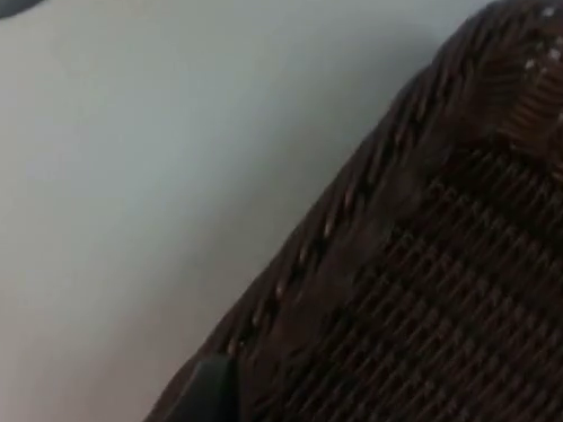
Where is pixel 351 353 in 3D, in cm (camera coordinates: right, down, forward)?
(2.7, 5.5, 27.0)

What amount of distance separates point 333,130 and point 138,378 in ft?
0.42

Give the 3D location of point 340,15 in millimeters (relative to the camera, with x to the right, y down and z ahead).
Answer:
(26, -86, 305)

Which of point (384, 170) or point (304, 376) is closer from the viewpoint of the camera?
point (384, 170)

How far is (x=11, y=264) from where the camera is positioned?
0.28 meters

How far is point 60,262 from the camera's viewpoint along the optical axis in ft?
0.91

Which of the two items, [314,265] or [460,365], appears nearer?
[314,265]

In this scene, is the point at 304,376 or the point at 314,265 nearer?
the point at 314,265

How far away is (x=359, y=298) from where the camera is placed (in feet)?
0.90

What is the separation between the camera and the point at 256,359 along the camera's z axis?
209mm

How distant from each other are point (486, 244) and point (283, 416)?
4.12 inches

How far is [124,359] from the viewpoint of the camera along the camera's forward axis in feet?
0.90

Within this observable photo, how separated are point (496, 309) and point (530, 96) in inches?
3.26

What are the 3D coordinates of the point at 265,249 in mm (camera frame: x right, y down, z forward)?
(-7, 16, 284)

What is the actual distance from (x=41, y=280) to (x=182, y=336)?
0.06 meters

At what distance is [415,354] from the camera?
271mm

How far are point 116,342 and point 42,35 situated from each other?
133 mm

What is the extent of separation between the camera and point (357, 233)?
223mm

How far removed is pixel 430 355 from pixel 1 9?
0.23 metres

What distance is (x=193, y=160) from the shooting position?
0.29 metres

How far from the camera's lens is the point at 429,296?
0.28 m
